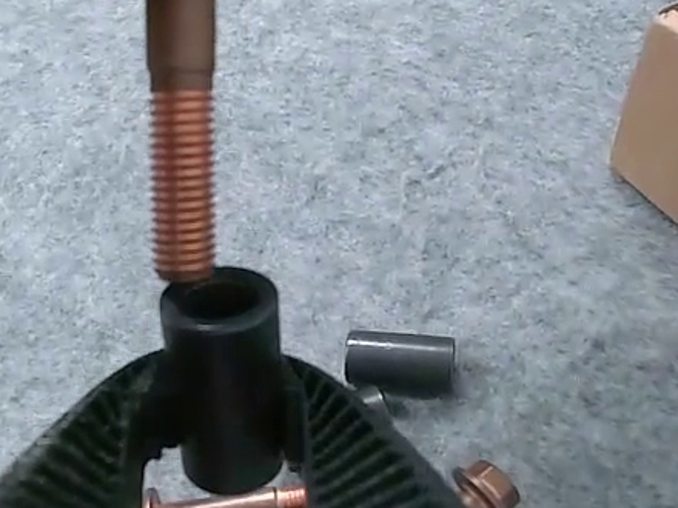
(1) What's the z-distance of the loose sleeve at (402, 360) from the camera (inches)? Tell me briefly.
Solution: 9.0 in.
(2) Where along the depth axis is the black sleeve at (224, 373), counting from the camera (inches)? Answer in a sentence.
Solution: I'd estimate 4.5 in.
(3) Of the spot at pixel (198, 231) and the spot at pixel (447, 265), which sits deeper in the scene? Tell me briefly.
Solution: Looks like the spot at pixel (447, 265).
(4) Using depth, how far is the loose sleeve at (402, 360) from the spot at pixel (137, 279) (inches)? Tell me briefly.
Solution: Roughly 4.8 in in a straight line.
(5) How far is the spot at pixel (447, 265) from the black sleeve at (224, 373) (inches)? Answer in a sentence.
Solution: That's roughly 6.5 in.
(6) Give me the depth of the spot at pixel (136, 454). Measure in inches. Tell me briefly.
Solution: Depth: 4.2 in.
